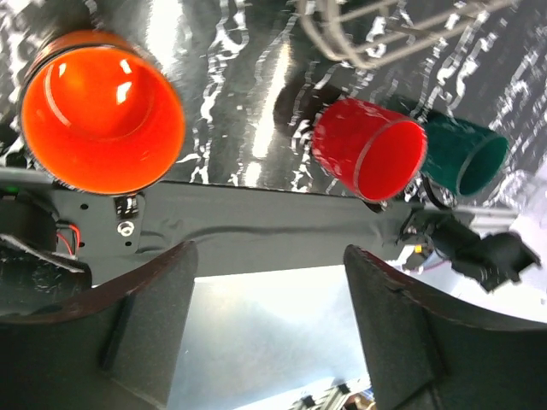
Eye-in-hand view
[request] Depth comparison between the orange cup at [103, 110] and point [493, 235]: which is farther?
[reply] Point [493, 235].
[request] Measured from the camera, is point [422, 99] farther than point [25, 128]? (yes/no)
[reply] Yes.
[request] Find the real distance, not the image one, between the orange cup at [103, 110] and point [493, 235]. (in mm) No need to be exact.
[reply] 557 millimeters.
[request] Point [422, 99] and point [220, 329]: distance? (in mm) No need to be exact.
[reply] 411 millimeters.
